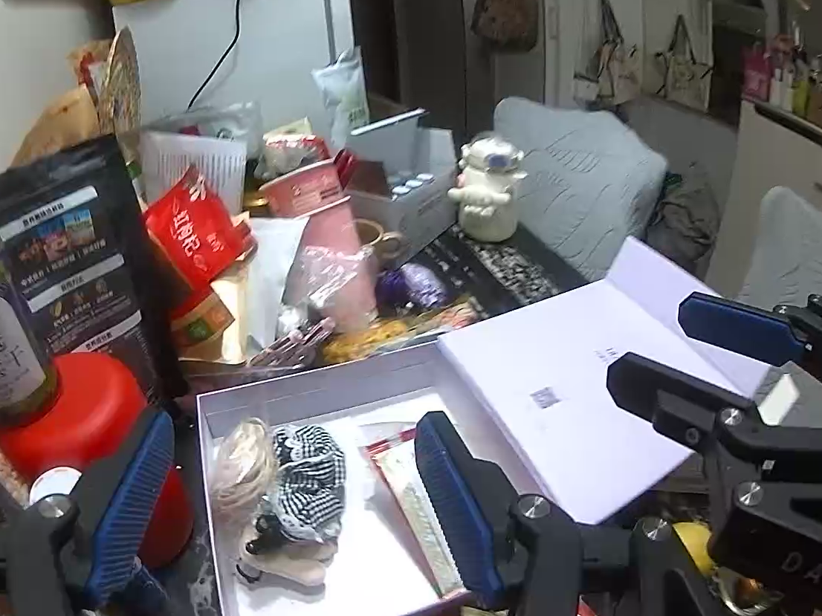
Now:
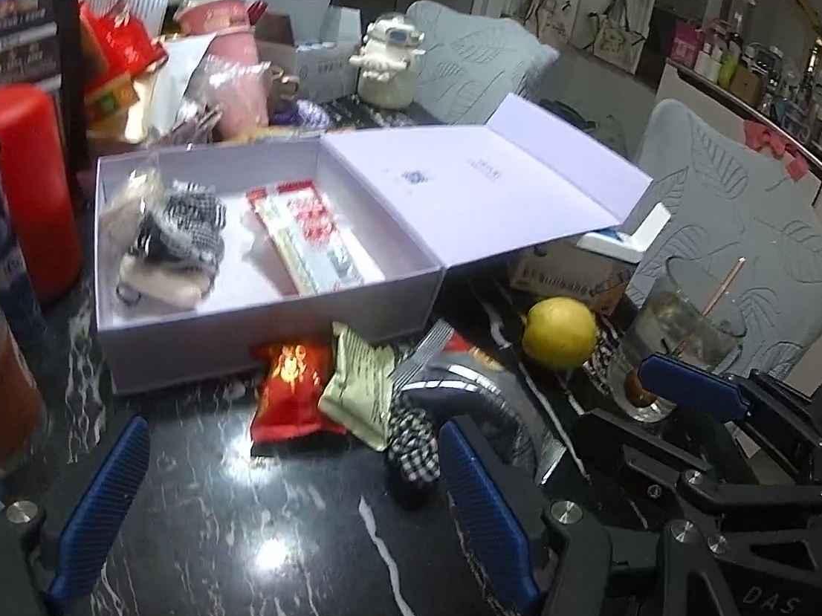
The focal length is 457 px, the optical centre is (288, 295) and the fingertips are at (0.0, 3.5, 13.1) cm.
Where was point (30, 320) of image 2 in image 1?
[151, 603]
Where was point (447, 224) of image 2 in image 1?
[584, 471]
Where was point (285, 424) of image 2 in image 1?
out of view
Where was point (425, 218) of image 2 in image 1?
[559, 464]
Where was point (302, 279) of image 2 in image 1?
[431, 548]
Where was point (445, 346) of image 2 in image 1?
out of view
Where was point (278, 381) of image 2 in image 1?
out of view
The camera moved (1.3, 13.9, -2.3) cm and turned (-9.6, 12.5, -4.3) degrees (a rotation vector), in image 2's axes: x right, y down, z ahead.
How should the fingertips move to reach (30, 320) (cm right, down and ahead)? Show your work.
Same point in image 1: (151, 603)
Lens distortion: too large to triangulate
Estimated depth ≈ 28.0 cm
Right of the camera ≈ -17.9 cm
Down from the camera ≈ 1.7 cm
From the fingertips = (right, down, depth) − fingertips = (-17.9, 1.7, 28.0) − (0.0, 3.5, 13.1) = (-17.9, -1.8, 14.9) cm
Would closing now pinch that exact spot? no
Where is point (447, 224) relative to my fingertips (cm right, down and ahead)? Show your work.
Same point in image 1: (584, 471)
Lens distortion: too large to triangulate
Estimated depth ≈ 32.9 cm
Right of the camera ≈ 12.1 cm
Down from the camera ≈ -5.5 cm
From the fingertips = (right, down, depth) − fingertips = (12.1, -5.5, 32.9) − (0.0, 3.5, 13.1) = (12.1, -9.0, 19.8) cm
Would closing now pinch that exact spot? no
